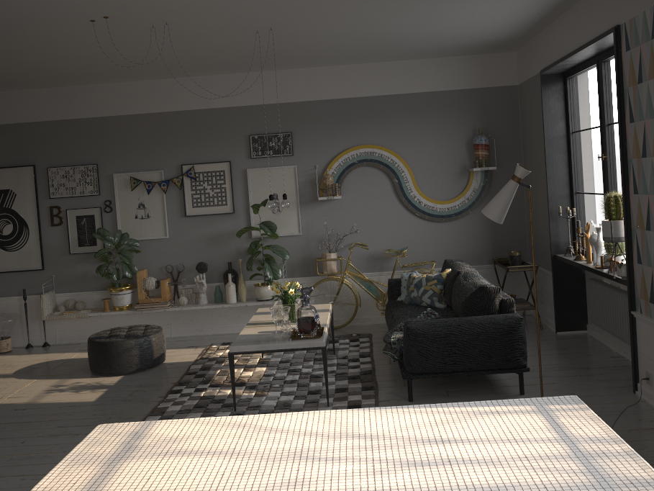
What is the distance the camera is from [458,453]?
2054 mm

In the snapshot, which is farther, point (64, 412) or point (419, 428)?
point (64, 412)

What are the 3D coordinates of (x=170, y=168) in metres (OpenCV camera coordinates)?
(-1.82, -0.89, 7.38)

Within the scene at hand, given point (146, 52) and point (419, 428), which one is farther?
point (146, 52)

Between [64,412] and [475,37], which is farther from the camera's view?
[475,37]

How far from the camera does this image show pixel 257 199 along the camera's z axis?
7355mm

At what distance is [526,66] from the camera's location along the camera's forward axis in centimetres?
675

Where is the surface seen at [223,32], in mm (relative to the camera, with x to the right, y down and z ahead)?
(-875, -1800, 5281)

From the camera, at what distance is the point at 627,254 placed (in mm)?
4535

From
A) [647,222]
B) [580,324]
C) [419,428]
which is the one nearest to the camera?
[419,428]

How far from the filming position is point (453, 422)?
2306 mm

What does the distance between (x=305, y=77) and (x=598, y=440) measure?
19.2 ft

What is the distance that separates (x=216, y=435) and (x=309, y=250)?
5.10 metres

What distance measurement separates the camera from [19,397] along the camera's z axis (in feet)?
18.6

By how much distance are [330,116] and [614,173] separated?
126 inches

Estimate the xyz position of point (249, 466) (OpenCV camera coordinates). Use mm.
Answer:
(-246, 700, 2072)

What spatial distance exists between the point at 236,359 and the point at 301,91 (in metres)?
3.08

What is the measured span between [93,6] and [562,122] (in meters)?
4.38

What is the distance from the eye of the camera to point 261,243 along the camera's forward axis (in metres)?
7.43

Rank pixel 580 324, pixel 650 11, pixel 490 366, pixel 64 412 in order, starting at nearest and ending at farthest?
pixel 650 11 → pixel 490 366 → pixel 64 412 → pixel 580 324

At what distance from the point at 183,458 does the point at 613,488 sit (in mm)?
1319

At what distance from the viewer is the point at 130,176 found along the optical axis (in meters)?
7.39

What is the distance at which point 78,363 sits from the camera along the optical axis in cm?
668
